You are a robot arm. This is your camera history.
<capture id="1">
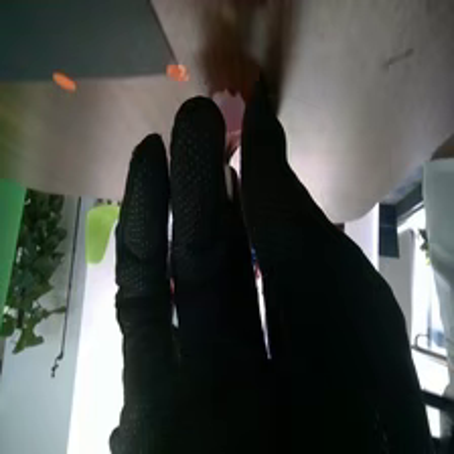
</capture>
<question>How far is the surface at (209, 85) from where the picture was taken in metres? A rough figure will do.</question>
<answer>0.15 m</answer>
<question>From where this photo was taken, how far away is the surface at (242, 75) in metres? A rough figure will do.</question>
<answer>0.14 m</answer>
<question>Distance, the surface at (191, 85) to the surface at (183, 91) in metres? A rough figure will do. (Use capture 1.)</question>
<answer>0.01 m</answer>
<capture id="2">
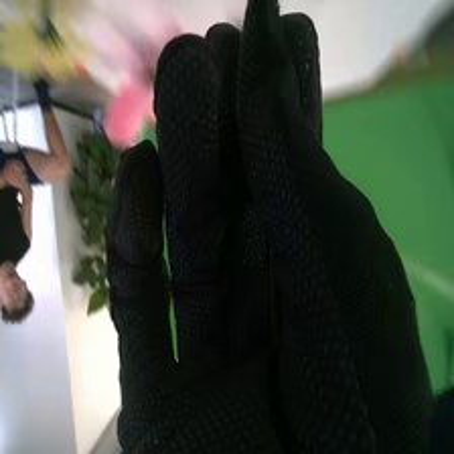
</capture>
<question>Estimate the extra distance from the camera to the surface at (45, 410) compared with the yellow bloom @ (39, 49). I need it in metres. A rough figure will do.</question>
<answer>2.37 m</answer>
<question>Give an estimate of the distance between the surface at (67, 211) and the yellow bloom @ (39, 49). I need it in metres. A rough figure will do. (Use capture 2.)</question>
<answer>3.04 m</answer>
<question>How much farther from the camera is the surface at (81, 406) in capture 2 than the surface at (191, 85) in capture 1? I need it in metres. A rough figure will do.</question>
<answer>2.41 m</answer>
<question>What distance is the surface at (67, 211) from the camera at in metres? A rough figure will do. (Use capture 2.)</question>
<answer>2.60 m</answer>
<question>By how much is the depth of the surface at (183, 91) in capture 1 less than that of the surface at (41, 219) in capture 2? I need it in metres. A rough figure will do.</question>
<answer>2.28 m</answer>
